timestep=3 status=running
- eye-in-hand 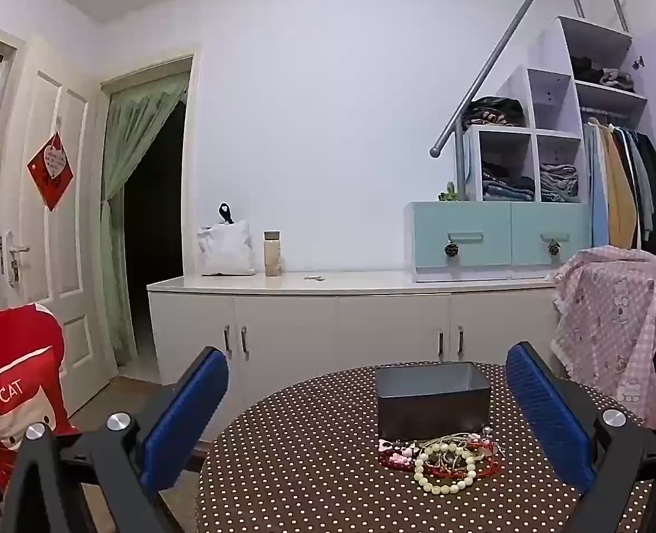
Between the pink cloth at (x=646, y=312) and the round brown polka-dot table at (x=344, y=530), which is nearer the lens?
The round brown polka-dot table

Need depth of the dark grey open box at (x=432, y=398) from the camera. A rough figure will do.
Approx. 376 mm

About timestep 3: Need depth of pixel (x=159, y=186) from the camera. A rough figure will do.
Approx. 2091 mm

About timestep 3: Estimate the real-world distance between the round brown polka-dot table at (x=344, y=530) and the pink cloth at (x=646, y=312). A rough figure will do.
Approx. 885 mm

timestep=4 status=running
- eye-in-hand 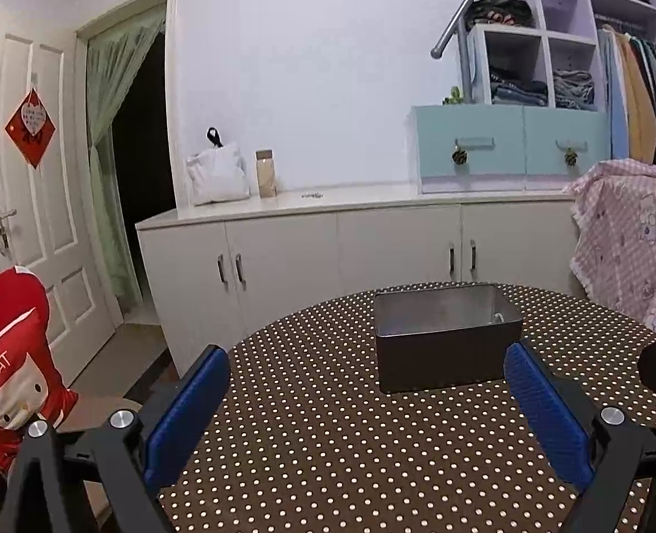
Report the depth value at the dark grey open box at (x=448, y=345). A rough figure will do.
Approx. 294 mm

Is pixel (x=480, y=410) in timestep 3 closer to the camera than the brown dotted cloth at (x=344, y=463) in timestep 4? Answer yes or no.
No

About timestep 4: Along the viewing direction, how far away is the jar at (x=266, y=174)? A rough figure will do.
Approx. 1371 mm

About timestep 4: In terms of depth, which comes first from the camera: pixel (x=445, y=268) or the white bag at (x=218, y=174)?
Pixel (x=445, y=268)

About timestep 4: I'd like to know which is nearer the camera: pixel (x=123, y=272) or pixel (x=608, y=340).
Pixel (x=608, y=340)

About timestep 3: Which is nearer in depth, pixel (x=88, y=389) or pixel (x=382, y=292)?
Pixel (x=382, y=292)

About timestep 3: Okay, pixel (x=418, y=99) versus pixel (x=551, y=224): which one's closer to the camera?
Pixel (x=551, y=224)

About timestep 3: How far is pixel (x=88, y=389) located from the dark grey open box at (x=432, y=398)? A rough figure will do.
Approx. 2145 mm

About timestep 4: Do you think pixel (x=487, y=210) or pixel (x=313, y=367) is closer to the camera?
Pixel (x=313, y=367)

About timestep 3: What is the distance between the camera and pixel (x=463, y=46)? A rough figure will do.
Approx. 1418 mm

